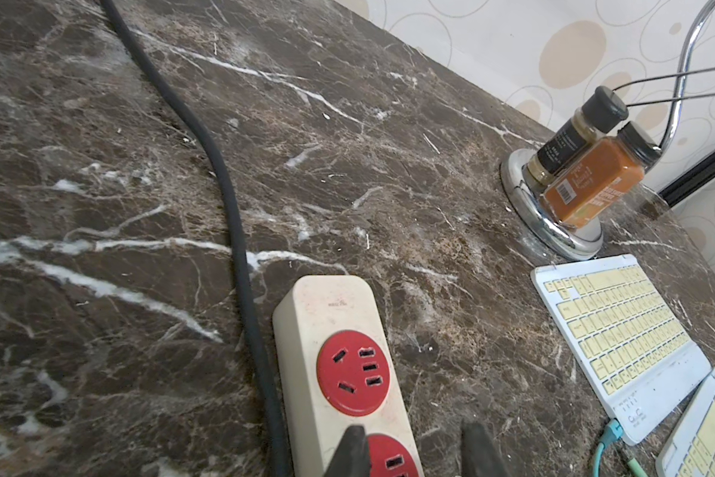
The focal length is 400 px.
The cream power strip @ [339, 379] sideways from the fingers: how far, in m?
0.032 metres to the left

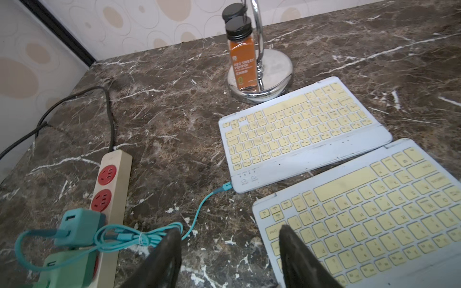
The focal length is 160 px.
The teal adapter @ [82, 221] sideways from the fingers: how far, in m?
0.199 metres to the left

